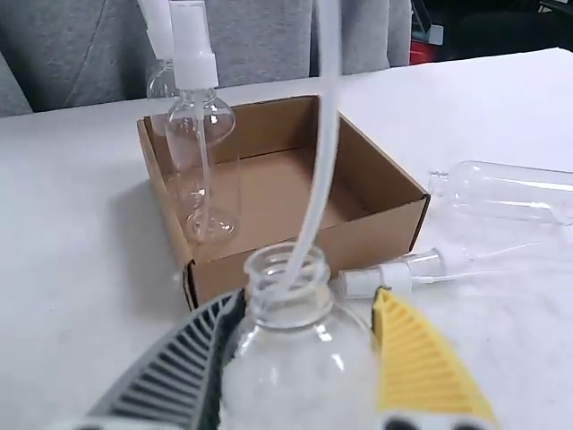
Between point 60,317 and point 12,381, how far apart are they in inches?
1.60

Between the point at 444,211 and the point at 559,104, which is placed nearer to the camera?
the point at 444,211

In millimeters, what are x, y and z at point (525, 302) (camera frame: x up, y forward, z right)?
(-55, 260, 152)

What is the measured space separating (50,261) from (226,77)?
281 millimetres

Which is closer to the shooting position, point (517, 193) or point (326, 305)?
point (326, 305)

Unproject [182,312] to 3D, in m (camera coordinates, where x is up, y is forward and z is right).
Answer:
(-0.058, 0.244, -0.064)

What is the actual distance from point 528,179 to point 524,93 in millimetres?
181

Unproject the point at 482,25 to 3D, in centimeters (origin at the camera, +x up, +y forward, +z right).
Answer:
(75.0, 159.5, 76.4)

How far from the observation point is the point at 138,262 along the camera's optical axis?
0.273 m

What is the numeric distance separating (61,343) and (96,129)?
238 millimetres

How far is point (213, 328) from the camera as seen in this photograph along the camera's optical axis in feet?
0.335

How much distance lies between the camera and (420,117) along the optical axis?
0.431m

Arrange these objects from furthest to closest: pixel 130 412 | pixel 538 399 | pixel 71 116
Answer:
1. pixel 71 116
2. pixel 538 399
3. pixel 130 412

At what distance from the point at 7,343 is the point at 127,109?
27.3 centimetres

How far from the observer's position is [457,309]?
253 mm

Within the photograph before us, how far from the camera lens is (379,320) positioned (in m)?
0.110

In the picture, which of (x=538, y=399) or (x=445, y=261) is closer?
(x=538, y=399)

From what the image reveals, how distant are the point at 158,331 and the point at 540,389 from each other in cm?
21.3

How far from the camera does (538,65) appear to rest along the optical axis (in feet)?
1.792

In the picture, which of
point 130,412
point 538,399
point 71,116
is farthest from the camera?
point 71,116

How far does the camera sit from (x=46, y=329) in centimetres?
23.3

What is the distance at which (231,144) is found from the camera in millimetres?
352

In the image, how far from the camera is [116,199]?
1.052 feet
